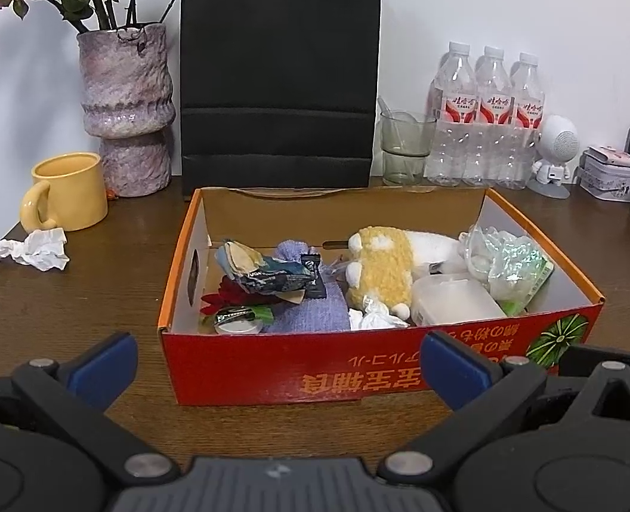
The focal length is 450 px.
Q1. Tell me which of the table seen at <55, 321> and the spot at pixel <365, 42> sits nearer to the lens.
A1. table seen at <55, 321>

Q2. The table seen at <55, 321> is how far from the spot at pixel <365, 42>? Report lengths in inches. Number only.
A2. 18.6

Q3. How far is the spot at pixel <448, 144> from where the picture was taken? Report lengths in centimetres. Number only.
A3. 65.0

